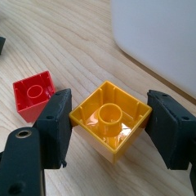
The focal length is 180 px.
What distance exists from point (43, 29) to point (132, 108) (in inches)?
7.06

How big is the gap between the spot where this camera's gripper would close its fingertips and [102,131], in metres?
0.020

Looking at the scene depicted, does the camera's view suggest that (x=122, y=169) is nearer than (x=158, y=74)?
Yes

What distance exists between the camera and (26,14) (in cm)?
25.2

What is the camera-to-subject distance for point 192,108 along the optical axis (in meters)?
0.145

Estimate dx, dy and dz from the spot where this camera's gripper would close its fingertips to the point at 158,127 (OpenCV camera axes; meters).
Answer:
(0.024, 0.009, -0.022)

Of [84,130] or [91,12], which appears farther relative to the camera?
[91,12]

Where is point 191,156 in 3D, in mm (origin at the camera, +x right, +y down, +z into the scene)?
(40, 25, 76)

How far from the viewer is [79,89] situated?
0.545 feet

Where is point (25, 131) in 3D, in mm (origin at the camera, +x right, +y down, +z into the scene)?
(-29, 14, 71)

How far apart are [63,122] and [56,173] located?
0.061 m

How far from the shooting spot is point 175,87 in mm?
158

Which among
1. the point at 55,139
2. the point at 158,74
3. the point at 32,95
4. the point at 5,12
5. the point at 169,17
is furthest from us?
the point at 5,12

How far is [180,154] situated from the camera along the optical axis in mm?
78

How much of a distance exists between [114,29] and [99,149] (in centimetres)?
11.7

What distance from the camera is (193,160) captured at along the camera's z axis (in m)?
0.075

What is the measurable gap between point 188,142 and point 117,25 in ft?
0.391

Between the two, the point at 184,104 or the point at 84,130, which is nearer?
the point at 84,130

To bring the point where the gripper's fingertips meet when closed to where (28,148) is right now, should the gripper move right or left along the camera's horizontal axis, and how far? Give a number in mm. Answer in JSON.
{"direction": "left", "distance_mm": 31}

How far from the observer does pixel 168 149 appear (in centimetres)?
8.1

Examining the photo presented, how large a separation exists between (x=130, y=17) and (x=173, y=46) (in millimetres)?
41

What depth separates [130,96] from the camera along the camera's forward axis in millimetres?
99

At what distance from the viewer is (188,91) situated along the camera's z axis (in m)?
0.138

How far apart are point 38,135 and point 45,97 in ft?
0.247

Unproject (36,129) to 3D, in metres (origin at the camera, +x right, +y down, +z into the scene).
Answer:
(-0.025, 0.013, 0.073)

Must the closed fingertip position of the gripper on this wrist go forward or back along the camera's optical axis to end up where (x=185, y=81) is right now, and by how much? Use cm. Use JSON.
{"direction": "forward", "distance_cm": 2.1}

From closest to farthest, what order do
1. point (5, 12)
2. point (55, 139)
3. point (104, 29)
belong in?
point (55, 139) → point (104, 29) → point (5, 12)
